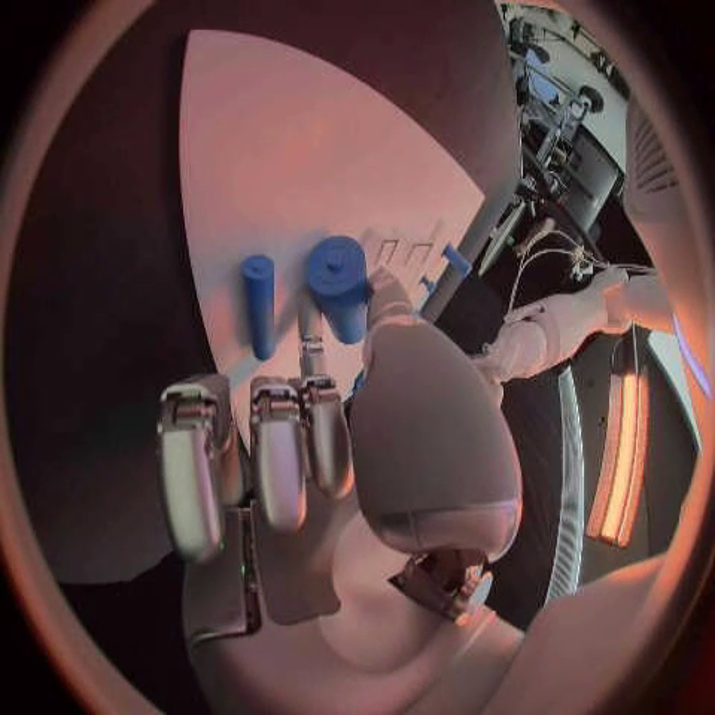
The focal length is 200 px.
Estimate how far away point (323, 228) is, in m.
0.10
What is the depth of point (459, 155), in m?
0.14
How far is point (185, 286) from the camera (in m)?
0.07
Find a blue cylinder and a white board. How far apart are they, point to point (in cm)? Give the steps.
Blue cylinder: at (256, 271), depth ~ 7.5 cm
White board: at (282, 149), depth ~ 6.1 cm
Difference across the image ~ 4.0 cm
Depth difference = 7.5 - 6.1 = 1.4 cm
Distance = sqrt(difference across the image**2 + depth difference**2) = sqrt(4.0**2 + 1.4**2) = 4.2 cm
